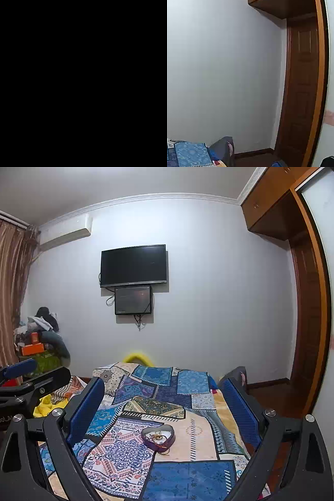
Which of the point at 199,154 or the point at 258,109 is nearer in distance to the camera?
the point at 199,154

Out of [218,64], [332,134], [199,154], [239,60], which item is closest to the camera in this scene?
[199,154]

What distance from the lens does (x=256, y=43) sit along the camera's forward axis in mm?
2141

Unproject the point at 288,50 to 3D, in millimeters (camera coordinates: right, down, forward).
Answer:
(564, -483, 2384)

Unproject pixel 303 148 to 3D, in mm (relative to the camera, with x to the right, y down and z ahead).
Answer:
(730, 780, 1971)

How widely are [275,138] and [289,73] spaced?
3.157 feet

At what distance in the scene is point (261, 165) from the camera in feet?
6.499

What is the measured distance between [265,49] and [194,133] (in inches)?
55.41

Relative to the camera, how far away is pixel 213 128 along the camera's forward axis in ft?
5.894

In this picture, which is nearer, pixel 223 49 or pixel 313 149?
pixel 313 149

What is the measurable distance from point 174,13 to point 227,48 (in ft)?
2.277

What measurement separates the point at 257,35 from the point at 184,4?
3.261ft

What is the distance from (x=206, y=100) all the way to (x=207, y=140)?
1.502 feet

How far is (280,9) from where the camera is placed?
2.119 meters

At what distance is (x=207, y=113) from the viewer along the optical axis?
1.741m

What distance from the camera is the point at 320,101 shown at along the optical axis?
123.2cm

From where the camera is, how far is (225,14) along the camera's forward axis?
184.5cm

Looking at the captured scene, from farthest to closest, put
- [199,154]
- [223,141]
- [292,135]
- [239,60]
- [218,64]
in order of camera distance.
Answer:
[292,135] > [239,60] > [218,64] > [223,141] > [199,154]

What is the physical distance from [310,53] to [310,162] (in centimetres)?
135.4

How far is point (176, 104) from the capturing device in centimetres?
152.4

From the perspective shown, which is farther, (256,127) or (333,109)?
(256,127)

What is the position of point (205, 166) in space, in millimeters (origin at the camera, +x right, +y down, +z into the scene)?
(-233, 449, 801)

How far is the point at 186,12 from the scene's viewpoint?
155.6 cm
